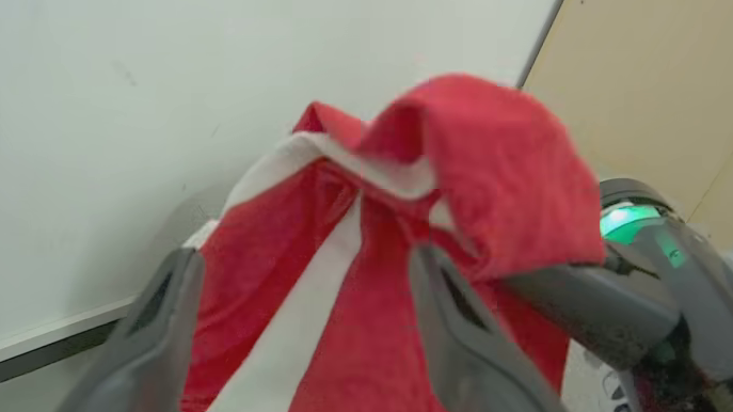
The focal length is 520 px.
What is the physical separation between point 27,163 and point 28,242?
10.6 centimetres

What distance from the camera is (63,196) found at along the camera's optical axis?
0.59 meters

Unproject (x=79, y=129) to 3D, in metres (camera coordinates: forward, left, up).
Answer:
(0.571, 0.334, 0.090)

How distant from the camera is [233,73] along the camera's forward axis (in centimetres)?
73.6

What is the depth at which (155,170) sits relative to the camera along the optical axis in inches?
27.34

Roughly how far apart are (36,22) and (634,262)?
1.807ft

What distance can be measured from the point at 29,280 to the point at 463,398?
26.68 inches

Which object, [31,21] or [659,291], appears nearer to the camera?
[659,291]

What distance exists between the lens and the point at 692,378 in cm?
16.2

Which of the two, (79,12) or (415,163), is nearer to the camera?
(415,163)

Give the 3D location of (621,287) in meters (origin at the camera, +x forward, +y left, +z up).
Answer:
(0.167, -0.076, -0.025)

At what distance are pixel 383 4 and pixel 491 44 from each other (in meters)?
0.57

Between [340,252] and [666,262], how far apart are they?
109 millimetres

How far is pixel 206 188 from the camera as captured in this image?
796mm

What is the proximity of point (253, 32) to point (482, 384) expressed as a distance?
734 millimetres

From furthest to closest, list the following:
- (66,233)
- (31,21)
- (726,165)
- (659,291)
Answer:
(726,165), (66,233), (31,21), (659,291)

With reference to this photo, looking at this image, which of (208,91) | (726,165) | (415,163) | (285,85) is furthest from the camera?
(726,165)

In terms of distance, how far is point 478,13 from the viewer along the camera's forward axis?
4.278ft

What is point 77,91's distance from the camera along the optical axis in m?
0.55

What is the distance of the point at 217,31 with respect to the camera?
2.229ft

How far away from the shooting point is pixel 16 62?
48.1cm

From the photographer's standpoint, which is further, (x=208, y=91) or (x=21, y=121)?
(x=208, y=91)

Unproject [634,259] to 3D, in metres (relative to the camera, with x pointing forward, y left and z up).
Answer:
(0.185, -0.088, -0.018)
